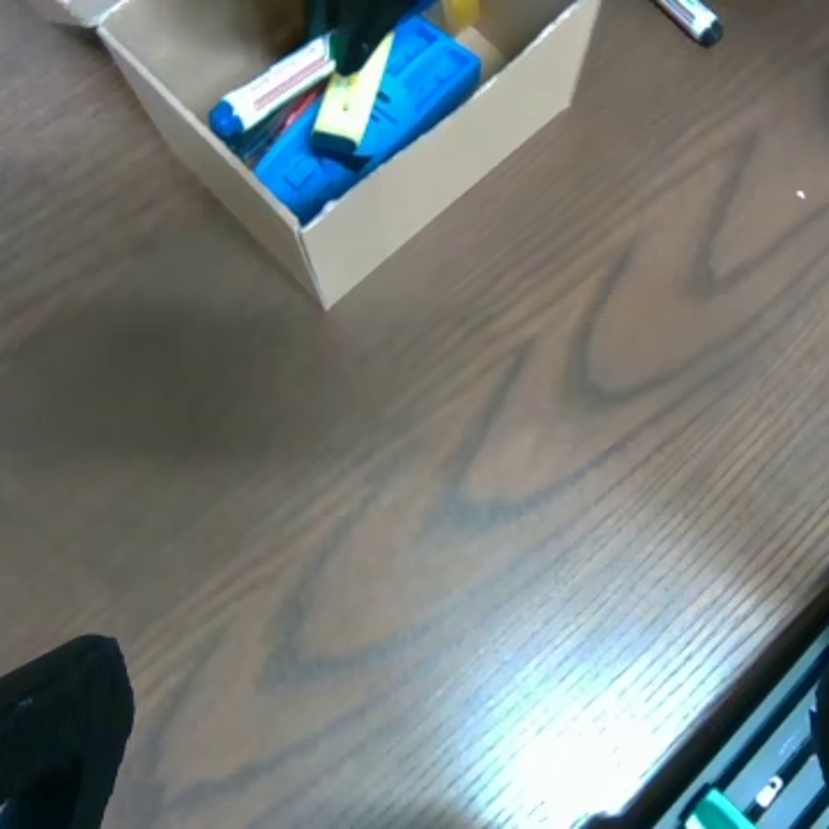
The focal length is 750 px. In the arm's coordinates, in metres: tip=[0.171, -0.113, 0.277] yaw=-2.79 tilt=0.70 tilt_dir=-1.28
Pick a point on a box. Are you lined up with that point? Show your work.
Box: at (192, 47)
Going straight down, the gripper lands at: (432, 621)
Error right in the image: about -0.127 m
Error up in the image: about 0.281 m
Image right, in the arm's axes = (cos(yaw), sin(yaw)) = (cos(-2.79), sin(-2.79)) = (-0.939, -0.344)
Image up, in the arm's axes = (-sin(yaw), cos(yaw)) = (0.344, -0.939)
Move = error right * image right + error up * image up = -0.127 * (-0.939, -0.344) + 0.281 * (0.344, -0.939) = (0.216, -0.220) m
Target = tip + move = (0.171, -0.113) + (0.216, -0.220) = (0.387, -0.333) m
Distance to move = sqrt(0.216^2 + (-0.220)^2) = 0.308 m
Lined up (within 0.02 m)? 0.308 >= 0.02, so no
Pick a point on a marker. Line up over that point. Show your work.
Marker: at (309, 65)
Going straight down, the gripper lands at: (432, 621)
Error right in the image: about -0.060 m
Error up in the image: about 0.238 m
Image right, in the arm's axes = (cos(yaw), sin(yaw)) = (cos(-2.79), sin(-2.79)) = (-0.939, -0.344)
Image up, in the arm's axes = (-sin(yaw), cos(yaw)) = (0.344, -0.939)
Move = error right * image right + error up * image up = -0.060 * (-0.939, -0.344) + 0.238 * (0.344, -0.939) = (0.138, -0.203) m
Target = tip + move = (0.171, -0.113) + (0.138, -0.203) = (0.309, -0.316) m
Distance to move = sqrt(0.138^2 + (-0.203)^2) = 0.245 m
Lined up already (within 0.02 m)? 0.245 >= 0.02, so no
